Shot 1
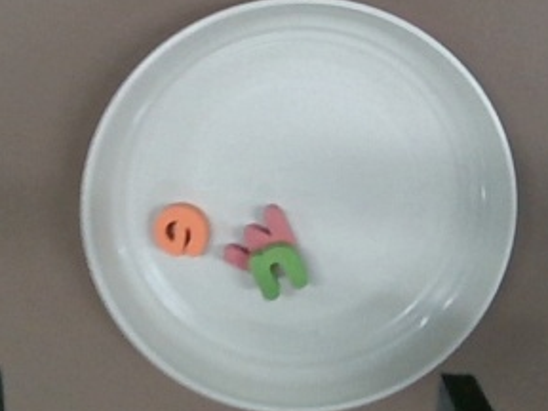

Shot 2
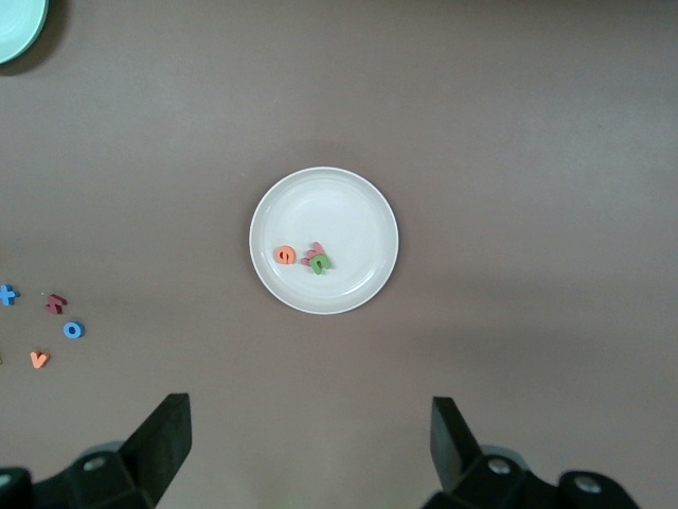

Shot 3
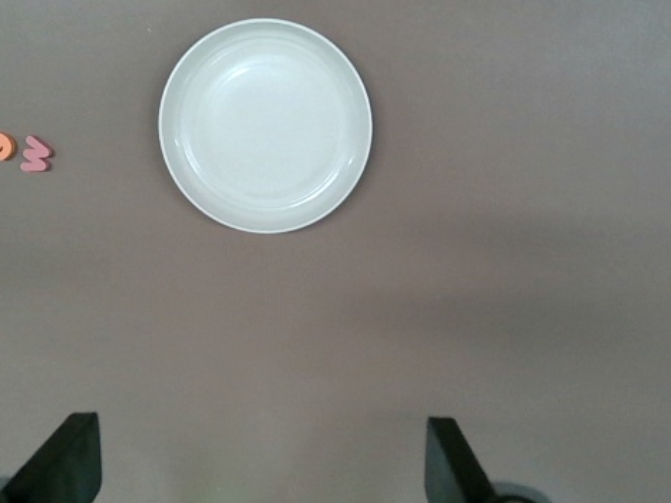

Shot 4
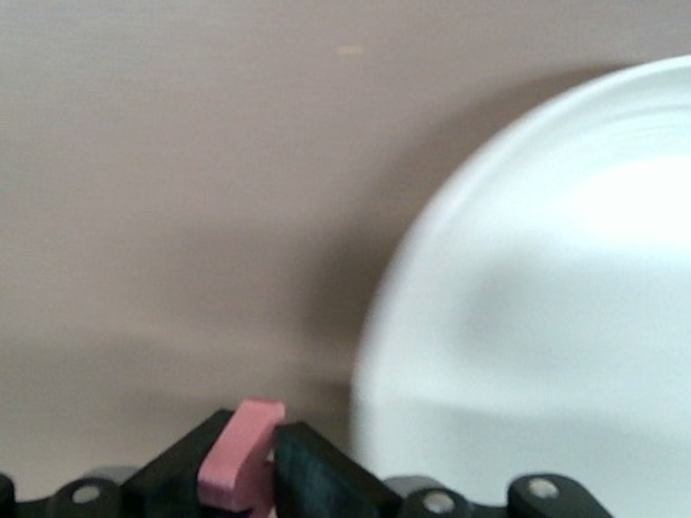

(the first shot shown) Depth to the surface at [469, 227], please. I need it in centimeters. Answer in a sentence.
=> The surface at [469, 227] sits 35.3 cm from the camera.
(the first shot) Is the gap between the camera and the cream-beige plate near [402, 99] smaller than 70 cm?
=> Yes
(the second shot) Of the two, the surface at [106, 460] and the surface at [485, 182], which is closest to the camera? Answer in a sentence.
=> Looking at the surface at [106, 460] and the surface at [485, 182], what sits nearer the lens is the surface at [106, 460].
